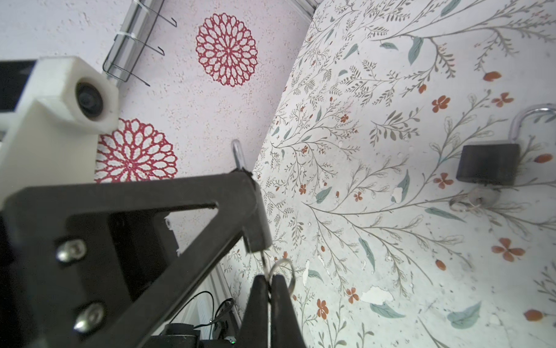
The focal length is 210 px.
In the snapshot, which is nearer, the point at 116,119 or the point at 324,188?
the point at 116,119

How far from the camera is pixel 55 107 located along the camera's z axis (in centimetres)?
9.3

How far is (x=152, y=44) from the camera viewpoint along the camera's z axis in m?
0.465

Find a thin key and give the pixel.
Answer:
[265,265]

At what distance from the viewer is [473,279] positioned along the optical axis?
15.9cm

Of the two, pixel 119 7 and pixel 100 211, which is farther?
pixel 119 7

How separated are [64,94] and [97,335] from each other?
98 mm

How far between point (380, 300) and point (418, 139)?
15.9 cm

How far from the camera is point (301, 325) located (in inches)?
10.49

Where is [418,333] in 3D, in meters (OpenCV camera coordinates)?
(0.114, 0.121, 0.174)

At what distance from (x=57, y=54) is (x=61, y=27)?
0.051 m

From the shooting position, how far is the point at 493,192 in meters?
0.163

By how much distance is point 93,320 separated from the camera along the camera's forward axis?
6.3 cm

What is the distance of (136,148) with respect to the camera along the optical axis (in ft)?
1.605

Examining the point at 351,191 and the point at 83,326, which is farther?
the point at 351,191

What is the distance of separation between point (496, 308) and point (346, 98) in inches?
11.17

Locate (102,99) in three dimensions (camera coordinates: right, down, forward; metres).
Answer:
(-0.103, -0.041, 0.115)

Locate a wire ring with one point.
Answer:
(284, 273)

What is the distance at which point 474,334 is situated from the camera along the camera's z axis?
15.0 cm
